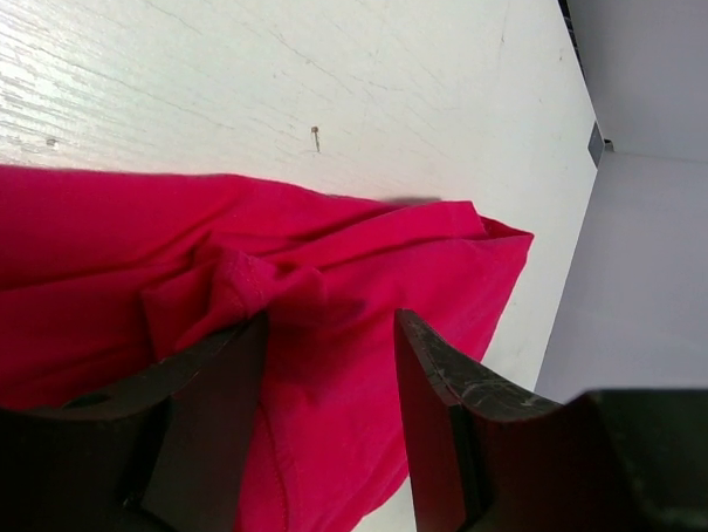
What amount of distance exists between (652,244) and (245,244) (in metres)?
0.707

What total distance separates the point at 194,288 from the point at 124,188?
32mm

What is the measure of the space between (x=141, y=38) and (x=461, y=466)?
11.8cm

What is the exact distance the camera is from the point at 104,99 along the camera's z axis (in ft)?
0.354

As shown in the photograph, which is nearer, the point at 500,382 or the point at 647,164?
the point at 500,382

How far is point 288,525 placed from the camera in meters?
0.159

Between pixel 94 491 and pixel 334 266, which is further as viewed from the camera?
pixel 334 266

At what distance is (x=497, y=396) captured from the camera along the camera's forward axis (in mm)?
78

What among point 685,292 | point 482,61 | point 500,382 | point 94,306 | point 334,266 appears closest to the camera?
point 500,382

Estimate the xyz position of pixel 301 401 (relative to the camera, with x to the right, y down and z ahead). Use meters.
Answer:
(-0.019, 0.048, 0.162)

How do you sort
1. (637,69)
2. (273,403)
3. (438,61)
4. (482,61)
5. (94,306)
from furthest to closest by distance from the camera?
(637,69) > (482,61) > (438,61) > (273,403) > (94,306)

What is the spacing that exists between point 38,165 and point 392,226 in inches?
5.13

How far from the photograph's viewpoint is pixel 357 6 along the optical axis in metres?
0.171

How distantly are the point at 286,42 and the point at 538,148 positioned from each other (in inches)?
12.19

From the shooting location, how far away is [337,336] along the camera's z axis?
17.0 centimetres

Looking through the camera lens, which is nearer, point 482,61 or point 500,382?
point 500,382

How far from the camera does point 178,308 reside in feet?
0.401

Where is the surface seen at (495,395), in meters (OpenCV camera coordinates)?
(0.024, 0.022, 0.079)

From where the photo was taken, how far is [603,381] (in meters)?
0.697

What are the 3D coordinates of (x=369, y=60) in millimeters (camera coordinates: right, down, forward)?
(6, -82, 184)

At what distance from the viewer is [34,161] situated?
99 millimetres

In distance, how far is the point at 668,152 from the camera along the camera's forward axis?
644 millimetres

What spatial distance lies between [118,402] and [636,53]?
0.536 m
